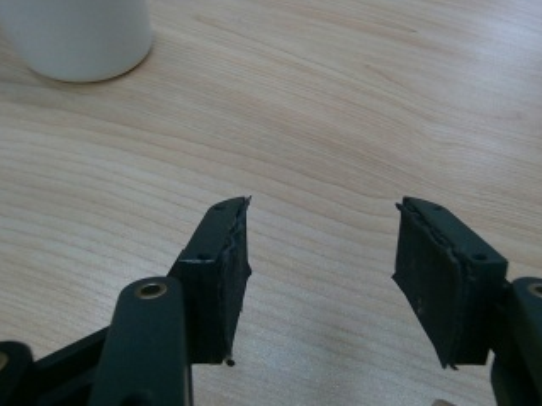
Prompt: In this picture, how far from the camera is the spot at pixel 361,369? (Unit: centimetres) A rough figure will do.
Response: 13 cm

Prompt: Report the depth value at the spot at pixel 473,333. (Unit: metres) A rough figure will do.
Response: 0.07 m

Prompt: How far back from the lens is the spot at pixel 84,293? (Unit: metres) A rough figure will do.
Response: 0.14 m

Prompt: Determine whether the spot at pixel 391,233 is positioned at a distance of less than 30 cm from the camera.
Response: yes

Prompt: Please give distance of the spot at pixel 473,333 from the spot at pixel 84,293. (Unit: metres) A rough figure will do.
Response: 0.13 m

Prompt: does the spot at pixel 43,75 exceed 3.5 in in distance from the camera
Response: yes

